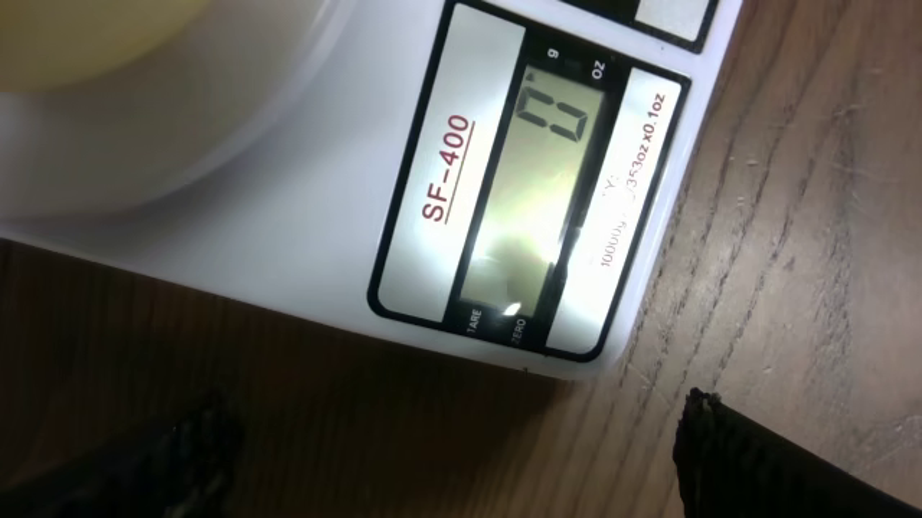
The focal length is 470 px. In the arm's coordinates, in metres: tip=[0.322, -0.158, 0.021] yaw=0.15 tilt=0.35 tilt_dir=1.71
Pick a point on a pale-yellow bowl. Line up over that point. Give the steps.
Pale-yellow bowl: pixel (68, 38)
Where the gripper would land: (460, 372)
Error right in the image ≈ -0.065 m
Error up in the image ≈ 0.072 m
Image right, in the arm's axes = (cos(yaw), sin(yaw)) = (cos(0.15), sin(0.15)) = (0.989, 0.149)
Image up, in the arm's axes = (-sin(yaw), cos(yaw)) = (-0.149, 0.989)
Move = error right · image right + error up · image up = -0.065 · (0.989, 0.149) + 0.072 · (-0.149, 0.989) = (-0.075, 0.062) m
New position = tip + move = (0.322, -0.158) + (-0.075, 0.062) = (0.247, -0.096) m
Length of the move = √((-0.075)² + 0.062²) = 0.097 m
Lined up before the move (within 0.02 m)? 0.097 ≥ 0.02, so no
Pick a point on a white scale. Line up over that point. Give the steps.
White scale: pixel (437, 217)
Where the gripper would land: (460, 372)
Error right in the image ≈ -0.006 m
Error up in the image ≈ 0.042 m
Image right, in the arm's axes = (cos(yaw), sin(yaw)) = (cos(0.15), sin(0.15)) = (0.989, 0.149)
Image up, in the arm's axes = (-sin(yaw), cos(yaw)) = (-0.149, 0.989)
Move = error right · image right + error up · image up = -0.006 · (0.989, 0.149) + 0.042 · (-0.149, 0.989) = (-0.012, 0.041) m
New position = tip + move = (0.322, -0.158) + (-0.012, 0.041) = (0.310, -0.117) m
Length of the move = √((-0.012)² + 0.041²) = 0.043 m
Lined up before the move (within 0.02 m)? 0.043 ≥ 0.02, so no
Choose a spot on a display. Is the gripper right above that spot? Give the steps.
Display: pixel (520, 235)
Where the gripper would land: (460, 372)
Error right in the image ≈ 0.013 m
Error up in the image ≈ 0.039 m
Image right, in the arm's axes = (cos(yaw), sin(yaw)) = (cos(0.15), sin(0.15)) = (0.989, 0.149)
Image up, in the arm's axes = (-sin(yaw), cos(yaw)) = (-0.149, 0.989)
Move = error right · image right + error up · image up = 0.013 · (0.989, 0.149) + 0.039 · (-0.149, 0.989) = (0.007, 0.041) m
New position = tip + move = (0.322, -0.158) + (0.007, 0.041) = (0.329, -0.117) m
Length of the move = √(0.007² + 0.041²) = 0.042 m
Lined up (within 0.02 m)? 0.042 ≥ 0.02, so no
